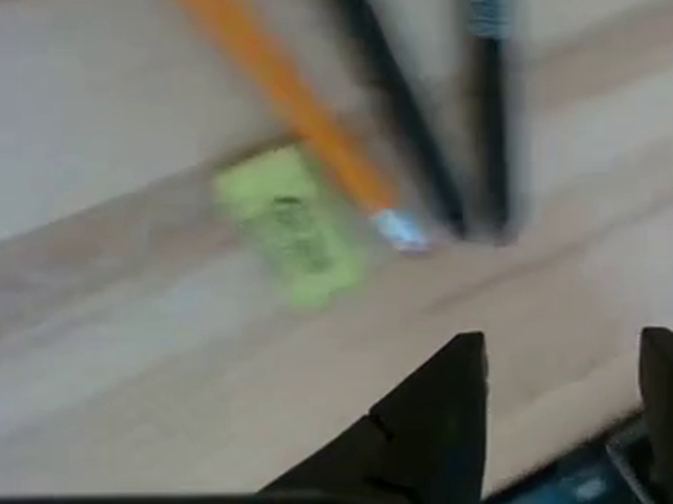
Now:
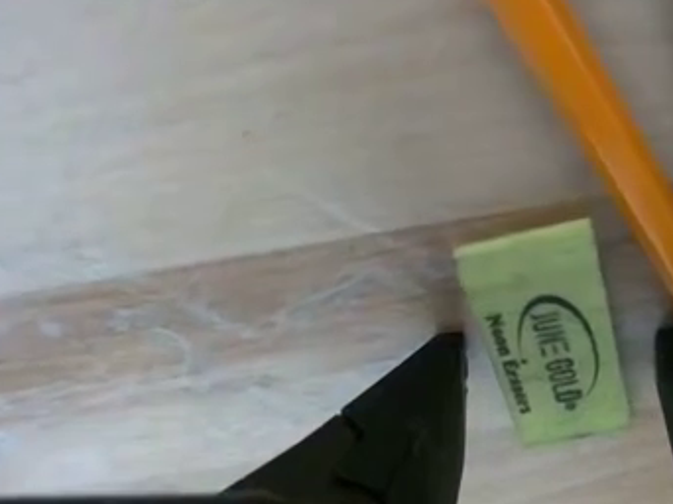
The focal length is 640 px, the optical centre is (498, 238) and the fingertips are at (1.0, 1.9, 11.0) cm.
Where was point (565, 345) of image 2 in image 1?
[302, 230]
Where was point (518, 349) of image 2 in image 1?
[273, 238]
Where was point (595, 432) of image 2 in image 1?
[342, 286]
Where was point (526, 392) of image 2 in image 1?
[287, 268]
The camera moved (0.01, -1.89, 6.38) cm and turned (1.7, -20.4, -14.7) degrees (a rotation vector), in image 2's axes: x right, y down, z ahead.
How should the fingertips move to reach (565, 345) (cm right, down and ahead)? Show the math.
Match in image 1: (302, 230)
Lens distortion: small
With the camera's turn undone = (302, 230) rotated by (-1.7, 20.4, 14.7) degrees = (539, 230)
Parallax in y = 230 − 345 = -115 px
Pixels from centre = 230 − 238 = -8 px
Depth = (focal length × move down − pixels from centre × move ahead) / parallax = (640 × (-1.89) − (-8) × 6.38) / (-115) = (-1209.6 − (-51.04)) / (-115) = -1158.56 / (-115) = 10.1 cm
Right of the camera = (x − centre x) × depth / focal length = (565 − 498) × 10.1 / 640 = 1.1 cm
Down from the camera = (y − centre y) × depth / focal length = (345 − 238) × 10.1 / 640 = 1.7 cm
Offset = (right, down, depth) − fingertips = (1.1, 1.7, 10.1) − (1.0, 1.9, 11.0) = (0.1, -0.2, -0.9) cm
Would the fingertips close on that exact spot? yes
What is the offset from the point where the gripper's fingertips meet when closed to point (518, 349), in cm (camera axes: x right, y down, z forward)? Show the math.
Match in image 1: (273, 238)
Lens distortion: small
With the camera's turn undone = (273, 238) rotated by (-1.7, 20.4, 14.7) degrees = (512, 231)
Parallax in y = 231 − 349 = -118 px
Pixels from centre = 231 − 238 = -7 px
Depth = (focal length × move down − pixels from centre × move ahead) / parallax = (640 × (-1.89) − (-7) × 6.38) / (-118) = (-1209.6 − (-44.66)) / (-118) = -1164.94 / (-118) = 9.9 cm
Right of the camera = (x − centre x) × depth / focal length = (518 − 498) × 9.9 / 640 = 0.3 cm
Down from the camera = (y − centre y) × depth / focal length = (349 − 238) × 9.9 / 640 = 1.7 cm
Offset = (right, down, depth) − fingertips = (0.3, 1.7, 9.9) − (1.0, 1.9, 11.0) = (-0.7, -0.2, -1.1) cm
Would the fingertips close on that exact spot? yes
